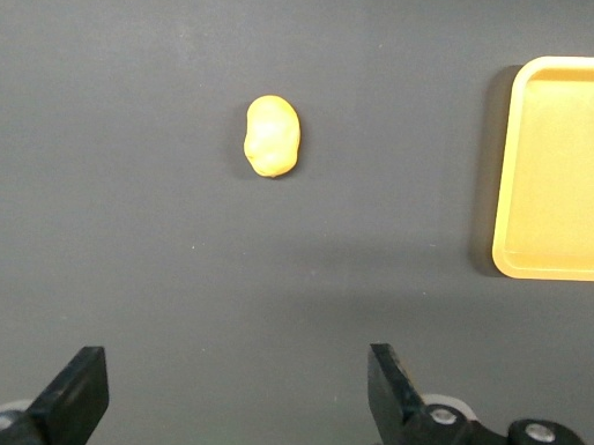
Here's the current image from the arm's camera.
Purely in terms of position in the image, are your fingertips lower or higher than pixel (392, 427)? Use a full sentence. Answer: The fingertips are higher in the image.
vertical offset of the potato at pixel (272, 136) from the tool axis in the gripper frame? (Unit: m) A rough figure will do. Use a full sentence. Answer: The up/down offset of the potato at pixel (272, 136) from the tool axis, in the gripper's own frame, is 0.11 m up.
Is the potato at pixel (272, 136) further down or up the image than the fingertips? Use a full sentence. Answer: The potato at pixel (272, 136) is further up in the image.
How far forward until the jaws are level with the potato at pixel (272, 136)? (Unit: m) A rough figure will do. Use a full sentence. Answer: The along-axis distance from the fingertips to the potato at pixel (272, 136) works out to 0.36 m.
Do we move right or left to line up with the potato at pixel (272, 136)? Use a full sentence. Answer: Aligning the TCP with the potato at pixel (272, 136) requires a shift to the right.
